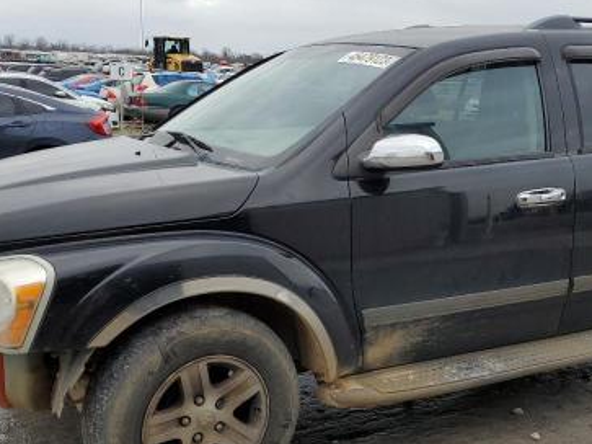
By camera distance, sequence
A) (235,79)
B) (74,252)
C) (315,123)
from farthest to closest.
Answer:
(235,79)
(315,123)
(74,252)

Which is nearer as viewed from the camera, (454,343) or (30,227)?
(30,227)

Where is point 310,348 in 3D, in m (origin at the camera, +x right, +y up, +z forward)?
(0.06, -0.52, 3.56)

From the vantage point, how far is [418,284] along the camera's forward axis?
3649 mm

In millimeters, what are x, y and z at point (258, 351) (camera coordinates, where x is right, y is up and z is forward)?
(-144, -501, 3325)

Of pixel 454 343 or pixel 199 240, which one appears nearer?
pixel 199 240

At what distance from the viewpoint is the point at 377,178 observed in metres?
3.51

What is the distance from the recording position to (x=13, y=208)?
10.3ft

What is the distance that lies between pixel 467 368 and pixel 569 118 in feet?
4.28

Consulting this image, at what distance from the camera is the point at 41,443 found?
4.01 m

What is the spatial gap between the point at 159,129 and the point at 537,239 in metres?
2.08

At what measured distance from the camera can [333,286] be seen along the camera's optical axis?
349 cm

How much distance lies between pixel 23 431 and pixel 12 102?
25.3 feet

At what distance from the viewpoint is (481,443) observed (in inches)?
159

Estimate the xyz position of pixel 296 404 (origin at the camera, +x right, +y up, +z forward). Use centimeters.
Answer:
(0, -74, 346)

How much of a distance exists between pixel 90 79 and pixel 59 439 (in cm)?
3146

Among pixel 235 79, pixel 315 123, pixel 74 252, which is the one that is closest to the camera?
pixel 74 252

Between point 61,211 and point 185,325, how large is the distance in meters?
0.60

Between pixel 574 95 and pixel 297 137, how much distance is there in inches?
57.6

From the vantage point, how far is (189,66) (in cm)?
4876

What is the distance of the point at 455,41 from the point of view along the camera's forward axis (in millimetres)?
3912

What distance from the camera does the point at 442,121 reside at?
3.79m
